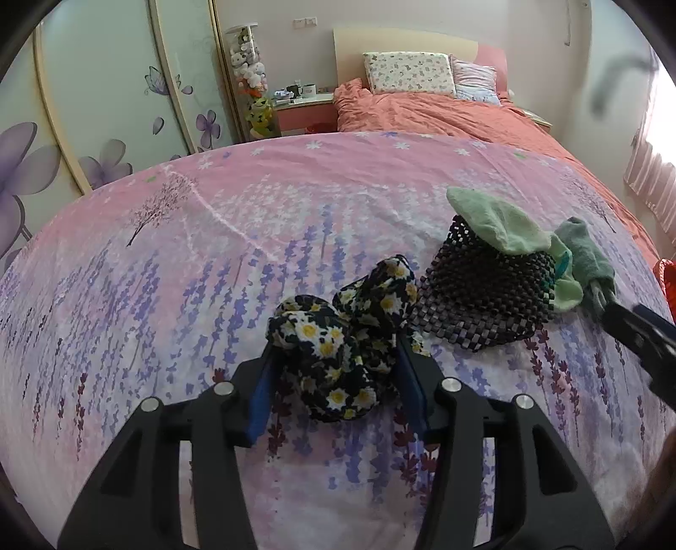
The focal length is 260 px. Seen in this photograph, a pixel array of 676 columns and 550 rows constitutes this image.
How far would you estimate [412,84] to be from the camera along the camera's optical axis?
55.42 inches

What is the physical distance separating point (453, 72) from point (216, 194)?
212.3 cm

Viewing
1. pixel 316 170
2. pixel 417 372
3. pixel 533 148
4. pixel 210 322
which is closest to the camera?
pixel 417 372

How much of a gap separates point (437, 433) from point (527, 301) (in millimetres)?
103

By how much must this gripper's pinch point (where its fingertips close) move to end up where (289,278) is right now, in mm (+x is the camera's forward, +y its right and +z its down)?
(30, -29, -33)

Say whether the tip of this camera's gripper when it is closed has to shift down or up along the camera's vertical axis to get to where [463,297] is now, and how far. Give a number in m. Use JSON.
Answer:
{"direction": "up", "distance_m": 0.023}

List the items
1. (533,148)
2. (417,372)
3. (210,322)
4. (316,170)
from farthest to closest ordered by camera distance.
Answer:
(533,148)
(316,170)
(210,322)
(417,372)

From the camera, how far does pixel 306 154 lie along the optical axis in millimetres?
277

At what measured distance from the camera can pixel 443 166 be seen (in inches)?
9.59

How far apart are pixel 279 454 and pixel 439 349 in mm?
94

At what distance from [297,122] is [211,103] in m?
0.647

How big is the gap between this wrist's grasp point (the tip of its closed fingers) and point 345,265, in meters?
0.054

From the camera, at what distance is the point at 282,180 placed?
0.793 feet

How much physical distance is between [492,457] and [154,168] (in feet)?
1.763

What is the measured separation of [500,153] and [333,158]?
9.05 inches

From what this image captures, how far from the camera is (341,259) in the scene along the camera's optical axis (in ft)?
0.551

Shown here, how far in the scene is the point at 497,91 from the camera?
146.1 cm

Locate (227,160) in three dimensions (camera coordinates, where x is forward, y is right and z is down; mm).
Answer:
(294, -143, -149)

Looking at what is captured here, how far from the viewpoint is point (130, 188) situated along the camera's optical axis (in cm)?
30.6

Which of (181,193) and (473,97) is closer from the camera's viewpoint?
(181,193)

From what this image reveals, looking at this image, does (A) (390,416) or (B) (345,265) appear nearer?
(A) (390,416)

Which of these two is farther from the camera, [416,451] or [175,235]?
[175,235]

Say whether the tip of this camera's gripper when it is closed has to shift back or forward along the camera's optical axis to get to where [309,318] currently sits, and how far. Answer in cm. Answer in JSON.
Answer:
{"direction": "back", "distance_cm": 3.7}

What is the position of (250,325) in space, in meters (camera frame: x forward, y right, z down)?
(0.140, -0.049, 0.028)

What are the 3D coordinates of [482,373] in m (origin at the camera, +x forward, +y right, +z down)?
(0.112, 0.075, 0.050)

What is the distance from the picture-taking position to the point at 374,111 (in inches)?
44.49

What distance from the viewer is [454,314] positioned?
0.432 ft
